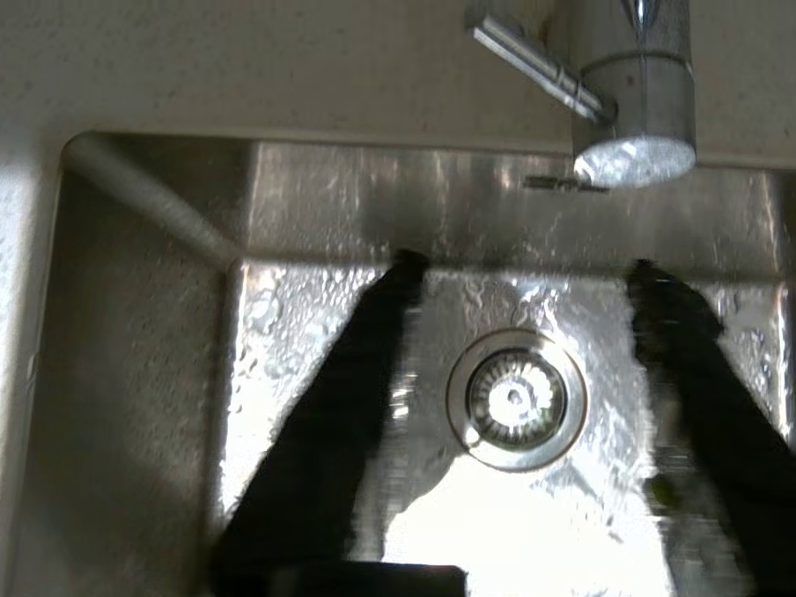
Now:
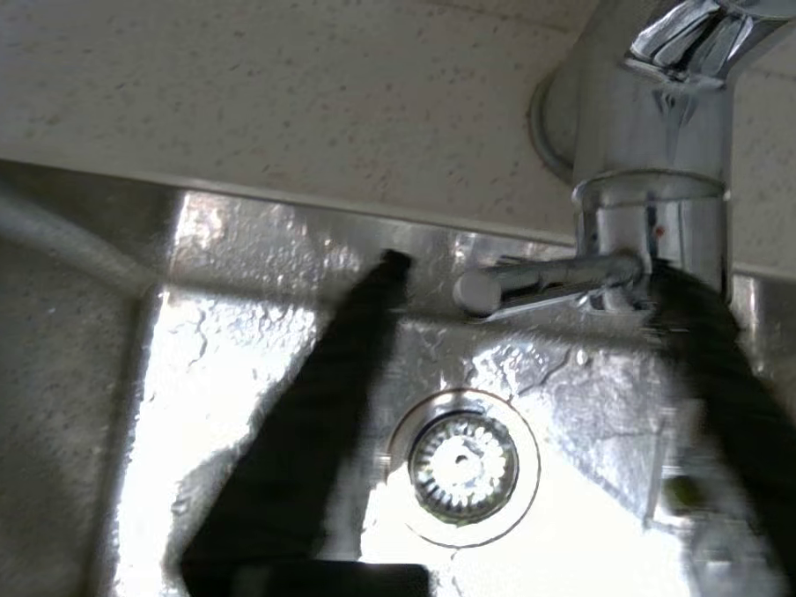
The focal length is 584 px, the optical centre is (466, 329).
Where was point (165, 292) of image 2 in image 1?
[245, 265]
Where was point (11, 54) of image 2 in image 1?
[135, 51]
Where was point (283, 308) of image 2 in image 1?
[345, 270]
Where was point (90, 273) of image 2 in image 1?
[187, 245]
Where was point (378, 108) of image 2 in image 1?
[413, 60]
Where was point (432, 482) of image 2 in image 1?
[489, 417]
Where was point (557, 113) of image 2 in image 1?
[558, 43]
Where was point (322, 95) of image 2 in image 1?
[369, 54]
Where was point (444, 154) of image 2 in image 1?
[469, 90]
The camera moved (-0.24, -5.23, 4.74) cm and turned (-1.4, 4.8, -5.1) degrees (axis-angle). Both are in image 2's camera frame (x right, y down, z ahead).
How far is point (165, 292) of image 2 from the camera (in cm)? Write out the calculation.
In image 1: (245, 265)
Lens distortion: small
Corrected for the turn = (245, 265) rotated by (1.4, -4.8, 5.1) degrees = (194, 226)
Shift in y = 226 − 292 = -66 px
Pixels from centre = 226 − 329 = -103 px
Depth = (focal length × move down − pixels from centre × move ahead) / shift = (584 × (-5.23) − (-103) × 4.74) / (-66) = (-3054.32 − (-488.22)) / (-66) = -2566.1 / (-66) = 38.9 cm
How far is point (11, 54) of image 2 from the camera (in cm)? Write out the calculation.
In image 1: (135, 51)
Lens distortion: small
Corrected for the turn = (135, 51) rotated by (1.4, -4.8, 5.1) degrees = (91, -14)
Shift in x = 91 − 11 = 80 px
Pixels from centre = 91 − 466 = -375 px
Depth = (focal length × move right − pixels from centre × move ahead) / shift = (584 × (-0.24) − (-375) × 4.74) / 80 = (-140.16 − (-1777.5)) / 80 = 1637.34 / 80 = 20.5 cm
